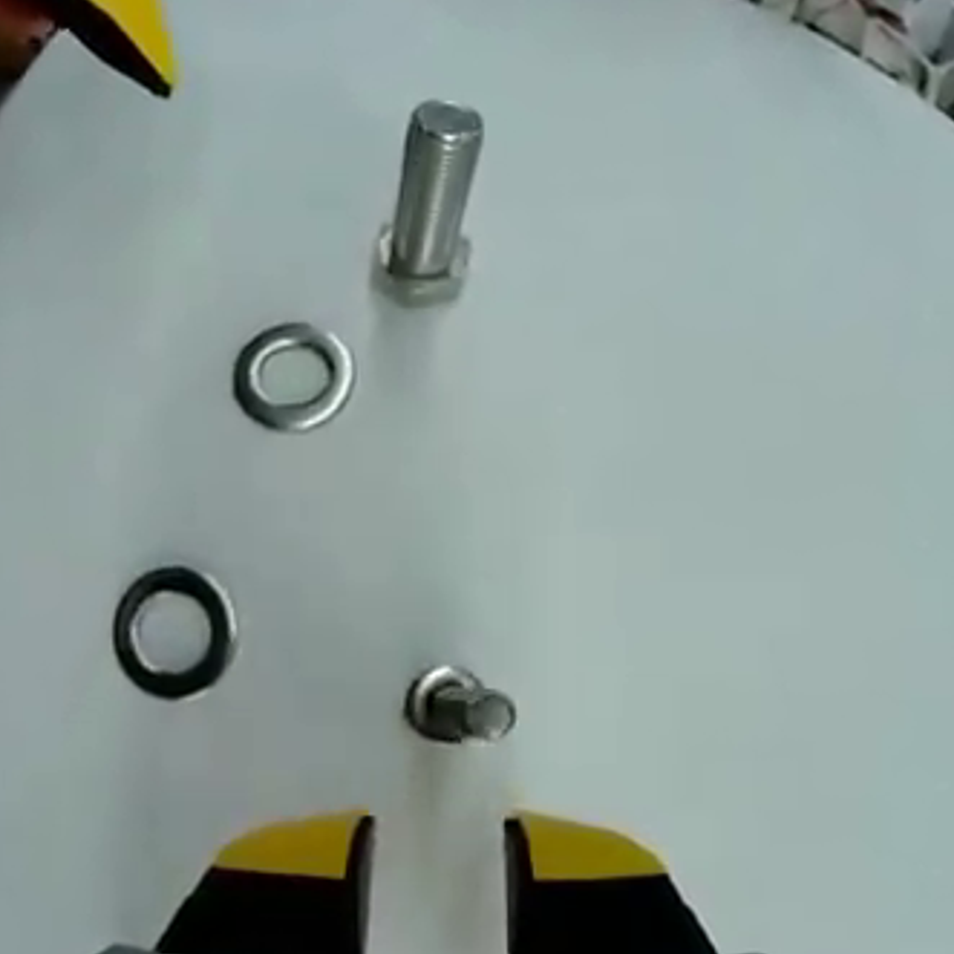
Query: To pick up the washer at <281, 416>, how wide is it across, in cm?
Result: 3.5 centimetres.
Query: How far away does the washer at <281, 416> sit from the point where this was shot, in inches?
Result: 6.7 inches.
